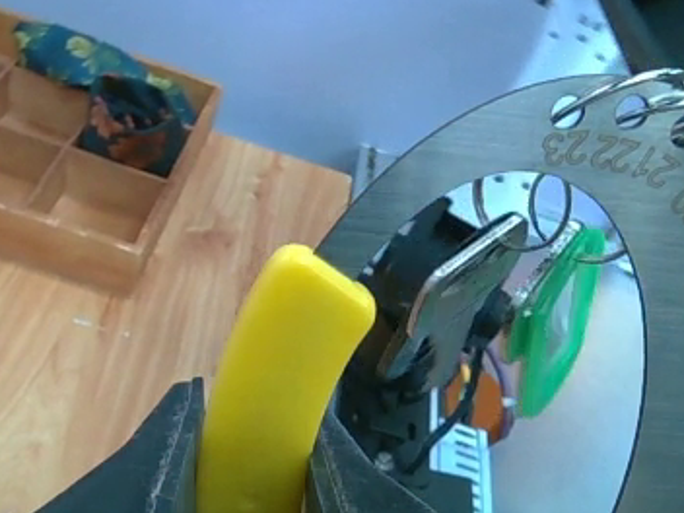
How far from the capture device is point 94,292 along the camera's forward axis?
547mm

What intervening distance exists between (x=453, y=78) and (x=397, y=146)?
0.302 ft

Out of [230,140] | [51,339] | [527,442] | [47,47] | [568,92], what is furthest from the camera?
[230,140]

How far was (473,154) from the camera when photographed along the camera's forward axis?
0.339 ft

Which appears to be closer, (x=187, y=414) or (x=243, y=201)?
(x=187, y=414)

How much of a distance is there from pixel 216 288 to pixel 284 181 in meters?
0.174

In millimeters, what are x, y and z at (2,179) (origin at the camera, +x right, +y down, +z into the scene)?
(-275, -63, 594)

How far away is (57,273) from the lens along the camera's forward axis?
54.4cm

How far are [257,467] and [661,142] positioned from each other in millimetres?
69

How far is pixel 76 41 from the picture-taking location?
650mm

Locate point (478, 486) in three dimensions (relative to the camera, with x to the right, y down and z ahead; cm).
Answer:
(9.6, 16.3, 53.8)

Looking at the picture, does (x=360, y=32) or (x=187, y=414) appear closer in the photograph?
(x=187, y=414)

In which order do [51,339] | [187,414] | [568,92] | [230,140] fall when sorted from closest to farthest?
[568,92], [187,414], [51,339], [230,140]

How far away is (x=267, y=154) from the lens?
76.0 cm

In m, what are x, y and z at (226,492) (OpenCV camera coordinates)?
(-0.017, 0.035, 0.109)

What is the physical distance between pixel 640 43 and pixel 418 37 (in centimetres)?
60.4

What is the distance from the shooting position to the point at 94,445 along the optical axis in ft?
1.489

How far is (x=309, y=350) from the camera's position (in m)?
0.105

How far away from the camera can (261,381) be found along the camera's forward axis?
10.6 cm

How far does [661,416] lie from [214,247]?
53.5 centimetres

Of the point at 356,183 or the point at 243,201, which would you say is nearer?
the point at 243,201

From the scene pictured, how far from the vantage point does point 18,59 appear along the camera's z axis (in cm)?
64.1
